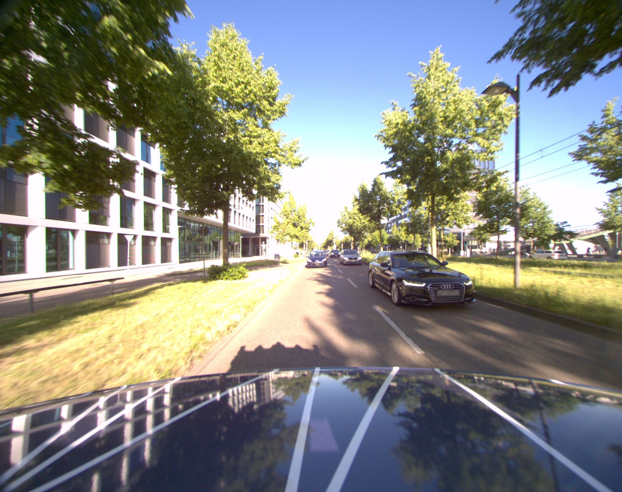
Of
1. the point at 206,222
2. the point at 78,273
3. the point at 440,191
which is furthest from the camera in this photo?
the point at 206,222

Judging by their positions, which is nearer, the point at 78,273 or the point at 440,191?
the point at 440,191

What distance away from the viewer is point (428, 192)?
1080 centimetres

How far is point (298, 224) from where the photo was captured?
1608 inches

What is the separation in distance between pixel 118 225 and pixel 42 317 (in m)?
17.5

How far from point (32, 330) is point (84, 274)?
647 inches

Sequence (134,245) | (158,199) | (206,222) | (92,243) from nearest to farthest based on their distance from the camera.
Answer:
1. (92,243)
2. (134,245)
3. (158,199)
4. (206,222)

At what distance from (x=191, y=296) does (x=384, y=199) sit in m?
18.1

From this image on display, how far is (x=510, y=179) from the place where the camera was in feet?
70.2

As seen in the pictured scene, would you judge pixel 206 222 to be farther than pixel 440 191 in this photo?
Yes

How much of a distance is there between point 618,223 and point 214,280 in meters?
34.6

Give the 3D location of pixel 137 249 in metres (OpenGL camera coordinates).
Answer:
(-16.51, -0.38, -22.67)

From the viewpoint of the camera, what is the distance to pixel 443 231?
105 feet

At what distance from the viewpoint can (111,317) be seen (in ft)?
19.3

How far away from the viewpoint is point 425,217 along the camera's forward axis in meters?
39.5

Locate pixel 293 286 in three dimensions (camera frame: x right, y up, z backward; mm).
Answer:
(-777, -1869, -10698)

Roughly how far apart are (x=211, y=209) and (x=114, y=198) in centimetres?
624

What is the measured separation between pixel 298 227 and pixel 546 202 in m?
34.7

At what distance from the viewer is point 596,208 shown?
22.2 m

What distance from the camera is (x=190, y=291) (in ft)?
30.4

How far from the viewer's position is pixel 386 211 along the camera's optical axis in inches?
833

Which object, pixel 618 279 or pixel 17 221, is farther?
pixel 17 221

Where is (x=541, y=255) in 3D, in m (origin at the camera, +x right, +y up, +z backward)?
(32.08, -1.28, -31.25)
